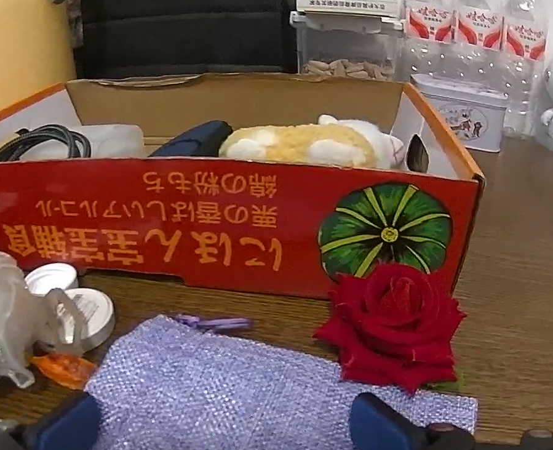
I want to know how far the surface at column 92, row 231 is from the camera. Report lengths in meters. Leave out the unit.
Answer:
0.213
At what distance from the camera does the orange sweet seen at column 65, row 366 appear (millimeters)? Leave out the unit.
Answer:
155
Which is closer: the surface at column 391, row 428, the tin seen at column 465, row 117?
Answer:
surface at column 391, row 428
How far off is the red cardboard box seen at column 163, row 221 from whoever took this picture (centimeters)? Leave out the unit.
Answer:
20.5
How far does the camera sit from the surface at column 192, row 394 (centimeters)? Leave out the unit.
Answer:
13.5
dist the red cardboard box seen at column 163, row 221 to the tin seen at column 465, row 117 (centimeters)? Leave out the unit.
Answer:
36.6
